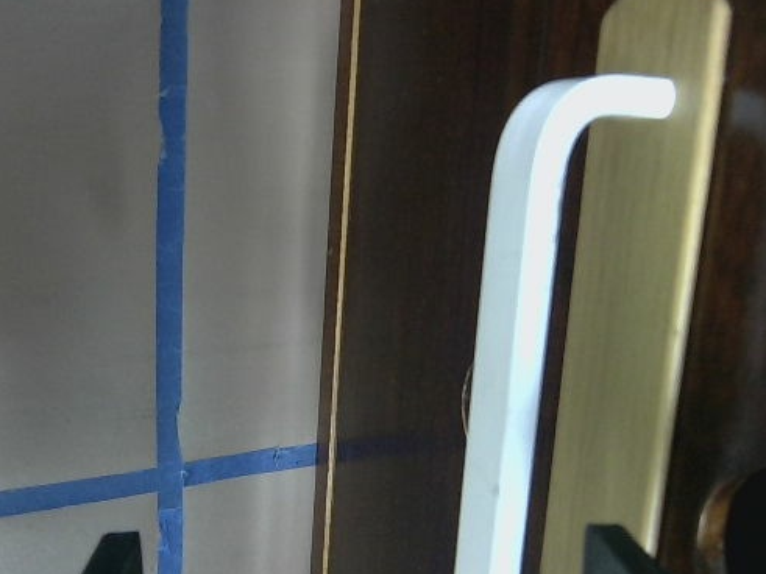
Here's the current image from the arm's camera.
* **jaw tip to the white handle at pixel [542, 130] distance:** 96 mm
